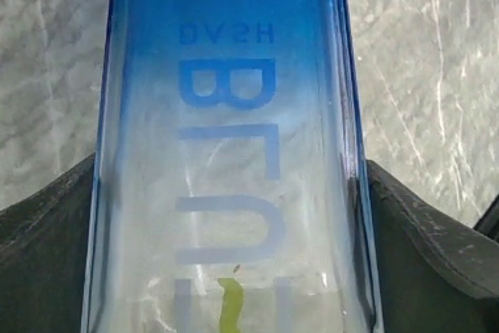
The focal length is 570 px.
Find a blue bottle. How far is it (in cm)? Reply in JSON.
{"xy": [233, 328], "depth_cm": 10.6}
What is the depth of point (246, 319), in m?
0.107
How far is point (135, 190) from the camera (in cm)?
11.6
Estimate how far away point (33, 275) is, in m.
0.088
